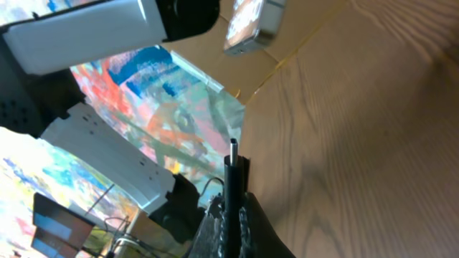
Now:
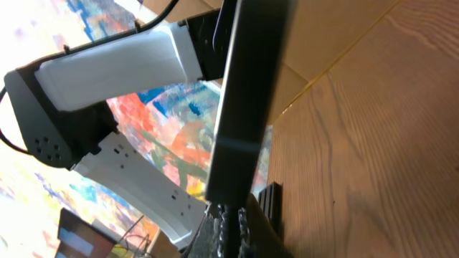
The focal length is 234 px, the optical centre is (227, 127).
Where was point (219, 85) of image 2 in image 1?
[192, 65]
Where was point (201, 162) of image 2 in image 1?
[178, 143]
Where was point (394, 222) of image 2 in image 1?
[335, 182]
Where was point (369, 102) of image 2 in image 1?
[327, 79]
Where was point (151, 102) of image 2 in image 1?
[124, 83]
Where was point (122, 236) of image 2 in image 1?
[101, 218]
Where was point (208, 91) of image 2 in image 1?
[181, 71]
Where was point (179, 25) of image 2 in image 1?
moved
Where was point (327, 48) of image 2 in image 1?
[296, 28]
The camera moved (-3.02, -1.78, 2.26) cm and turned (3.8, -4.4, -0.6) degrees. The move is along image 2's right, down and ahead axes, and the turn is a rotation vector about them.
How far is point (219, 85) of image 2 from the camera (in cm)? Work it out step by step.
Same point in image 1: (192, 65)
Lens distortion: small
With the camera's turn undone = (192, 65) rotated by (-3.8, 4.4, 0.6) degrees = (211, 82)
Parallax in x = 211 − 219 = -8 px, too small to triangulate
Depth ≈ 85.3 cm
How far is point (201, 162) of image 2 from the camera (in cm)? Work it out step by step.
Same point in image 1: (178, 143)
Lens distortion: small
With the camera's turn undone = (178, 143) rotated by (-3.8, 4.4, 0.6) degrees = (196, 158)
Parallax in x = 196 − 201 = -5 px, too small to triangulate
Depth ≈ 109.6 cm
